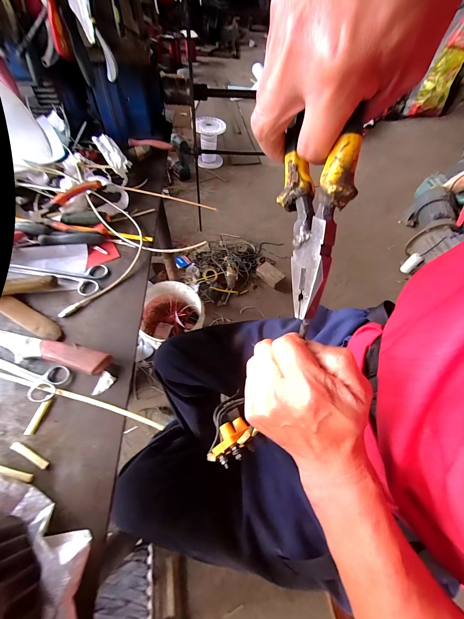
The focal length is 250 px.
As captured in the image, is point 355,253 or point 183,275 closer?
point 183,275

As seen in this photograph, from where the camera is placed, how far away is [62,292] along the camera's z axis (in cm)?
40.3

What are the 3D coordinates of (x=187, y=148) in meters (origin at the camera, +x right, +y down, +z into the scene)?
(-0.262, -0.950, 1.474)

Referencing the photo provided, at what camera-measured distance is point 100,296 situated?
1.304 ft

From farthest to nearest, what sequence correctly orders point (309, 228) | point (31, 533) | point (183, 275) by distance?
point (183, 275) → point (31, 533) → point (309, 228)

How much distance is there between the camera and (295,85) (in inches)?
5.61

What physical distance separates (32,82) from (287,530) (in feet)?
2.996

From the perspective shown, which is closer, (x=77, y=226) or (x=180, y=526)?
(x=180, y=526)

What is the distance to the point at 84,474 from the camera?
0.910ft

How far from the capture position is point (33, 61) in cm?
48.7

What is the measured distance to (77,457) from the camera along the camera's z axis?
286mm

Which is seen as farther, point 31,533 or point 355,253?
point 355,253

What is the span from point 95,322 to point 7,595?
272 millimetres

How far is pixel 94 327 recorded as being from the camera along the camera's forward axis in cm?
37.0

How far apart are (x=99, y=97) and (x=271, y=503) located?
0.839m

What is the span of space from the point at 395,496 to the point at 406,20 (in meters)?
0.341

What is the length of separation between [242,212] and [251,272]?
56.0cm

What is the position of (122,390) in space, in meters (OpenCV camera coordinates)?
(-0.144, 0.107, 0.329)

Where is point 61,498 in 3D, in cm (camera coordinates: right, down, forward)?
(-18.0, 19.9, 26.4)

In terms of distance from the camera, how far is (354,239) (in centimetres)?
139.8

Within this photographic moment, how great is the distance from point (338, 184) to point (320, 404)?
0.476 ft

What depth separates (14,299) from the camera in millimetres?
381

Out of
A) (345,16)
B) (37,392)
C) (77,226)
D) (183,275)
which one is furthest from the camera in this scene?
(183,275)
